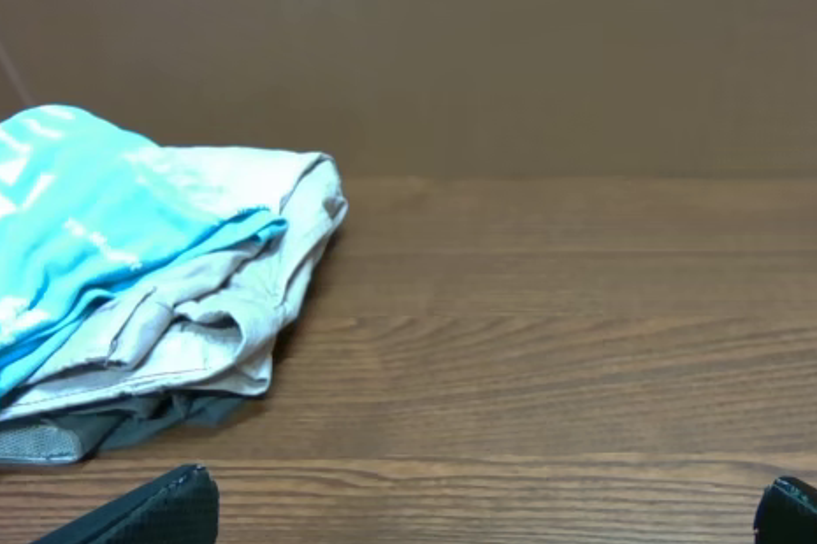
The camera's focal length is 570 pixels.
the garment at (43, 181) distance (gripper tips): 0.378 m
